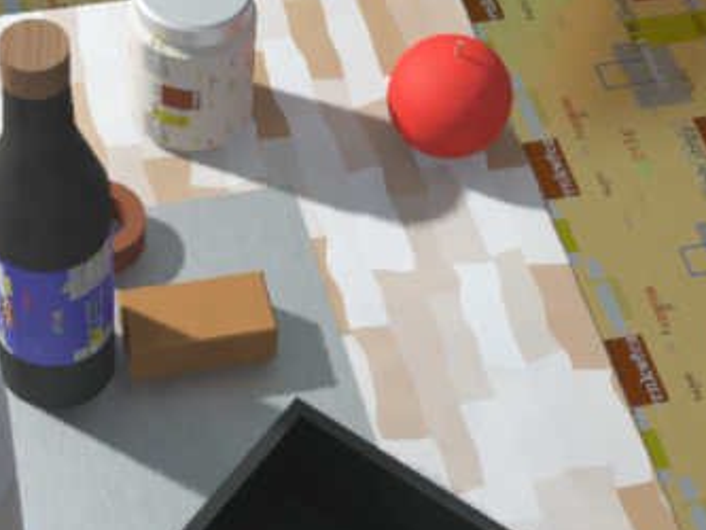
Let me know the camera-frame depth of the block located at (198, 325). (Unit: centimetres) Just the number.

89.6

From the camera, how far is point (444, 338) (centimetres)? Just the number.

94.0

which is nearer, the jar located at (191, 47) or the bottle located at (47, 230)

bottle

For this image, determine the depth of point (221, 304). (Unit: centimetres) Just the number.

90.6

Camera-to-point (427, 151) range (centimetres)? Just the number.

99.1

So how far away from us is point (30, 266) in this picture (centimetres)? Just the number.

79.6

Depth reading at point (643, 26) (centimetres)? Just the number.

245.5

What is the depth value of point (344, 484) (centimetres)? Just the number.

83.3

